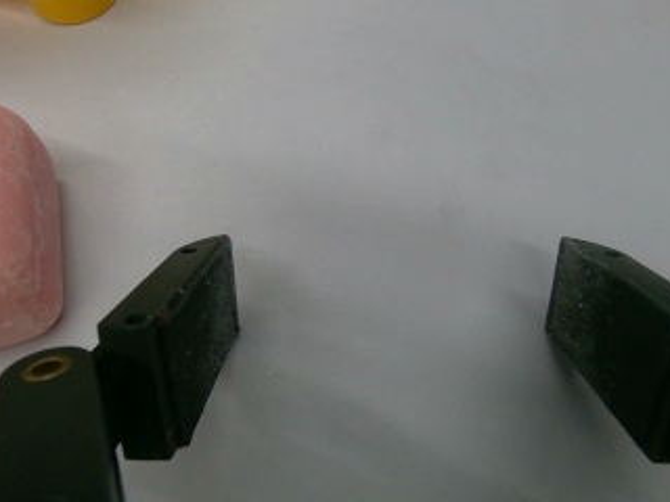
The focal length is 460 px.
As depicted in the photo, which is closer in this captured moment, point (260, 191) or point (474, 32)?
point (260, 191)

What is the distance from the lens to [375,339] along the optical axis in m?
0.104

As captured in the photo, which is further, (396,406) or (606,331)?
(396,406)

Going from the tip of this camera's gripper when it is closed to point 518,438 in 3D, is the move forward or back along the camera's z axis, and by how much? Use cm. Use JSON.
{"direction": "back", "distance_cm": 1.8}

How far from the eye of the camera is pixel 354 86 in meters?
0.141

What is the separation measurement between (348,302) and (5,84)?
0.128 metres

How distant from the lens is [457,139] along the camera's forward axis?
0.427ft

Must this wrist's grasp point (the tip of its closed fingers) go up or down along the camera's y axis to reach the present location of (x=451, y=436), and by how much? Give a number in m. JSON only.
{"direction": "down", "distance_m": 0.033}

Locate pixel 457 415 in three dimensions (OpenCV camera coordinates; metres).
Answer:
(0.026, 0.035, 0.096)

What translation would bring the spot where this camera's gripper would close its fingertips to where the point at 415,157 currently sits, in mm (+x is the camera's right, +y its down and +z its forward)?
(9, -33, 16)

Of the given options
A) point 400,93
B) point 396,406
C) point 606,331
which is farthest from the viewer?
point 400,93

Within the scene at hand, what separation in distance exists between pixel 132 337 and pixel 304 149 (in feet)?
0.266

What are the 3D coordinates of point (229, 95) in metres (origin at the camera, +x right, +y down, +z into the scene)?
(-0.032, -0.047, 0.140)

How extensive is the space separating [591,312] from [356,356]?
1.92 inches

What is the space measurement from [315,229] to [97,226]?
56 mm

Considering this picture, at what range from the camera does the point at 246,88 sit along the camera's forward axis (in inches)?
5.54

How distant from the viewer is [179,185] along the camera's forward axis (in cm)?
12.5

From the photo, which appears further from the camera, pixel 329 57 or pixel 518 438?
pixel 329 57

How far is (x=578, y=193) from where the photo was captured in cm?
12.1

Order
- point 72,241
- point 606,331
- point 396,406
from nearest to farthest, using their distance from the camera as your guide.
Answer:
1. point 606,331
2. point 396,406
3. point 72,241

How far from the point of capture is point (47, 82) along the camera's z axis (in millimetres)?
145

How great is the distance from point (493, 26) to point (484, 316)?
0.105 metres

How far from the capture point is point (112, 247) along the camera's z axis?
0.116 metres

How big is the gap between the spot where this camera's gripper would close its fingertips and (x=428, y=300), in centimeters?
1.1

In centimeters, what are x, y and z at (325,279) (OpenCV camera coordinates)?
(-0.2, 0.7, 11.1)

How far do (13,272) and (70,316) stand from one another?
0.023 meters

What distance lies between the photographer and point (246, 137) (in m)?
0.132
